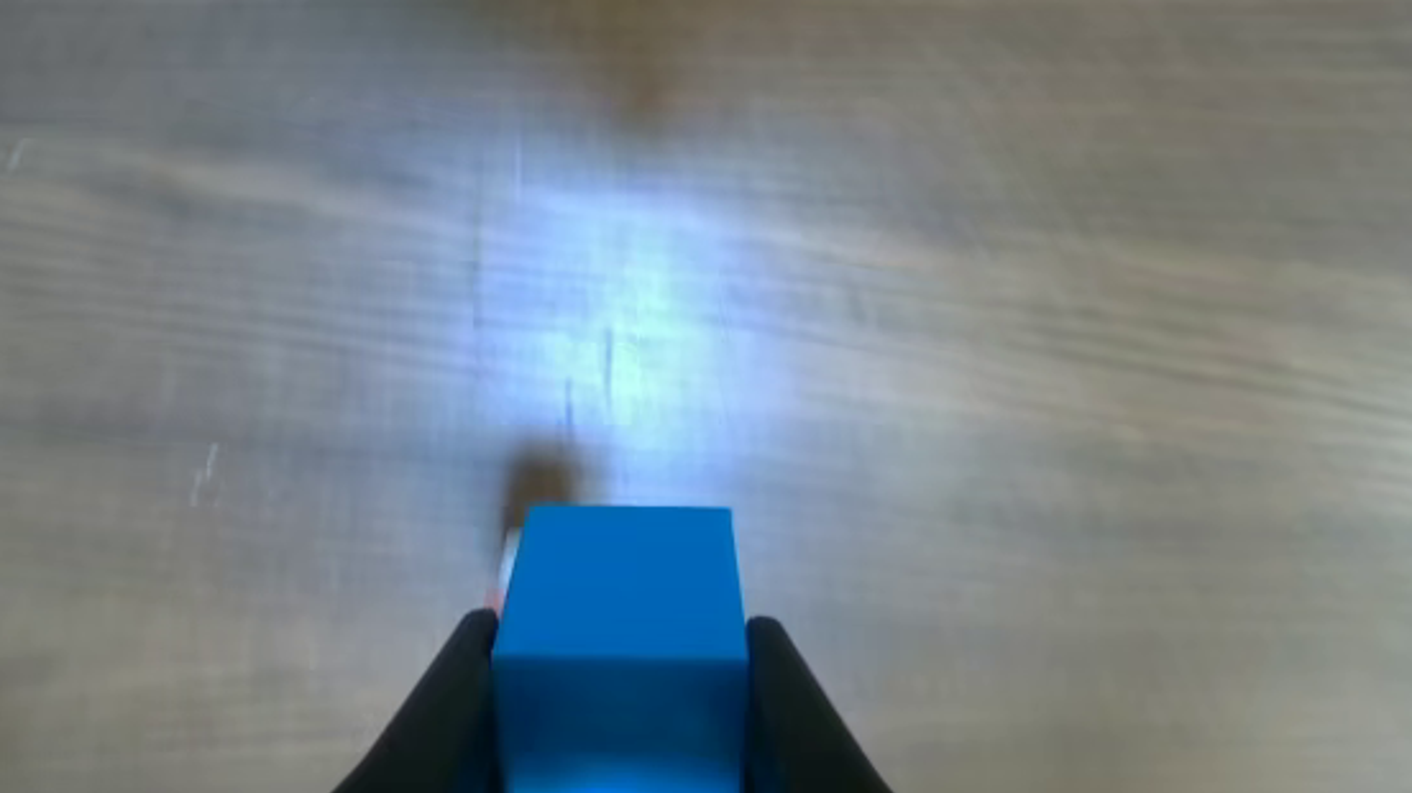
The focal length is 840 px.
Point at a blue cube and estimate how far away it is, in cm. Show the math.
Location: (622, 661)
Endpoints: (494, 666), (745, 666)
Span in pixels = 745 - 494 = 251 px
Actual span ~ 2.4 cm
Depth = focal length * actual span / span in pixels = 840 * 2.4 / 251 = 8.0 cm
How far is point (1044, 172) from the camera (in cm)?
21.1
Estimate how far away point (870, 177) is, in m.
0.209
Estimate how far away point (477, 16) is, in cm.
19.3
